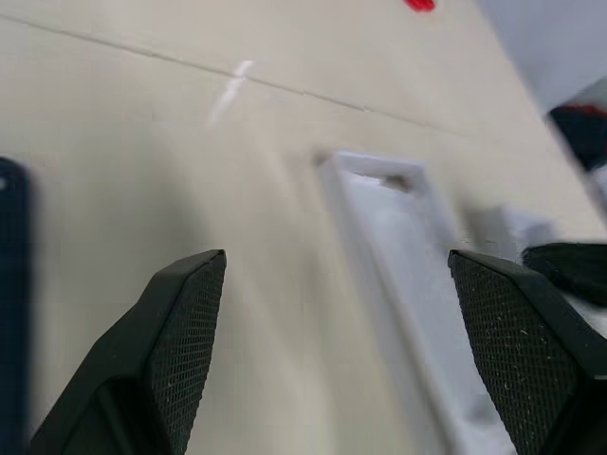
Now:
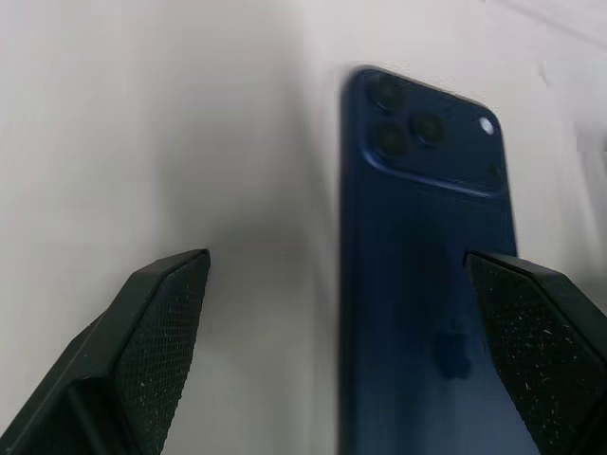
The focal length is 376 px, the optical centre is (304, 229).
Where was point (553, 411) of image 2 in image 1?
on the gripper
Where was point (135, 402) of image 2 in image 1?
on the gripper
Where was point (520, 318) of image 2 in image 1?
on the gripper
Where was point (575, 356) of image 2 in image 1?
on the gripper
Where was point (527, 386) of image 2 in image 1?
on the gripper
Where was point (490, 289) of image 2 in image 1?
on the gripper
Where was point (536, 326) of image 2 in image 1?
on the gripper
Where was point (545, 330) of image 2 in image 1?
on the gripper
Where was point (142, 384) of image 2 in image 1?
on the gripper
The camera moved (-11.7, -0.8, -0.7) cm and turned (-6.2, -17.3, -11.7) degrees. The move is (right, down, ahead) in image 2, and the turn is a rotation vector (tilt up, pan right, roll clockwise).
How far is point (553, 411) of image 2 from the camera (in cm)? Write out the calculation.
Match in image 1: it moves with the camera, so can't triangulate
Depth by eye ≈ 6.5 cm
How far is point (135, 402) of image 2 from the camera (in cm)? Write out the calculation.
Match in image 1: it moves with the camera, so can't triangulate
Depth by eye ≈ 6.0 cm
